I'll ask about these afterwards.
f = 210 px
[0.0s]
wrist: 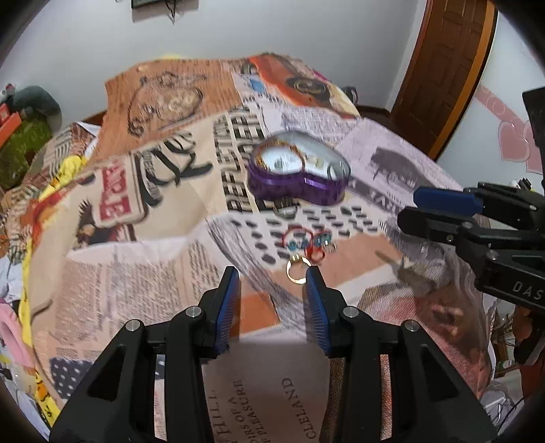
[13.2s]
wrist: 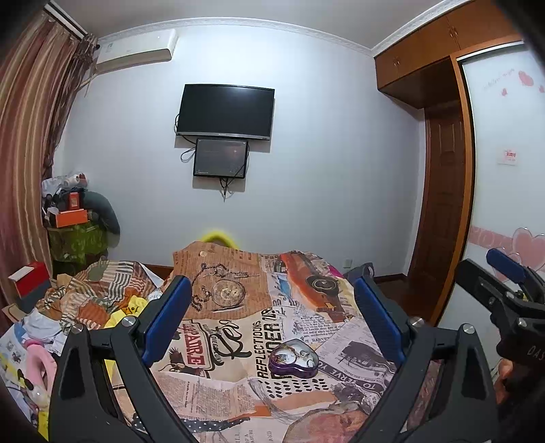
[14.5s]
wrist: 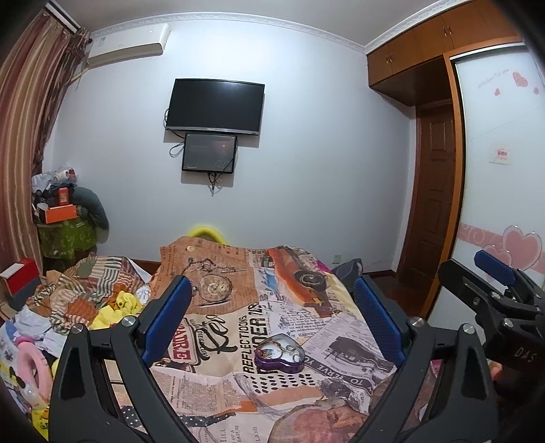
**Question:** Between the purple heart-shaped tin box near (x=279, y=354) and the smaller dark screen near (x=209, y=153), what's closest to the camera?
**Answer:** the purple heart-shaped tin box

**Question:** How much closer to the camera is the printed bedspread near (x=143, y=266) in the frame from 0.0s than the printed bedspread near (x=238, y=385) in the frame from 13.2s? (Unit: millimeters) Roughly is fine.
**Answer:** 142 mm

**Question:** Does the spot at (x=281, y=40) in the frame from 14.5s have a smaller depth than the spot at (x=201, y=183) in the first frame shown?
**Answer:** no

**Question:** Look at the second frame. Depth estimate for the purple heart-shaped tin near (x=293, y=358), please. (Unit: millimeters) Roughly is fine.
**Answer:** about 366 mm

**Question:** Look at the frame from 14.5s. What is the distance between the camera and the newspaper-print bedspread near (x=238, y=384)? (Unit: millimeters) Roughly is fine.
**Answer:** about 279 mm

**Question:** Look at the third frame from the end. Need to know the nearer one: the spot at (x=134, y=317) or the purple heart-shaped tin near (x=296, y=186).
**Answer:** the spot at (x=134, y=317)

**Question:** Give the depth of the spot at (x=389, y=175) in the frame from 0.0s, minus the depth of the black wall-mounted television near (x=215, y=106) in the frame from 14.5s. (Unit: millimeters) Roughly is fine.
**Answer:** -1120 mm

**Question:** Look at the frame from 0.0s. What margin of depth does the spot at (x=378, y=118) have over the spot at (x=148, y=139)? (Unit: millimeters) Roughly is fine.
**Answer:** about 1364 mm

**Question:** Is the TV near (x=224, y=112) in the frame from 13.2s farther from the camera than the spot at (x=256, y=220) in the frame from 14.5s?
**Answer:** no

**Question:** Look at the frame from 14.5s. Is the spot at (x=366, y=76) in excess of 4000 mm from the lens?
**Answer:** no

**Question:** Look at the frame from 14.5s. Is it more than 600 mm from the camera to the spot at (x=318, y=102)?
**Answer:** yes

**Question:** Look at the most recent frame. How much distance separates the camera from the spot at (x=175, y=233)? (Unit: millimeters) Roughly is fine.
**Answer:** about 1559 mm

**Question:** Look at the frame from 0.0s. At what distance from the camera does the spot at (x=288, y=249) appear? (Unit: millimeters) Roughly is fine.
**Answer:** about 163 mm

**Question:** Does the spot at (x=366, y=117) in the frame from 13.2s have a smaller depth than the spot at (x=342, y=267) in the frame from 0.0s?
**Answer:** no

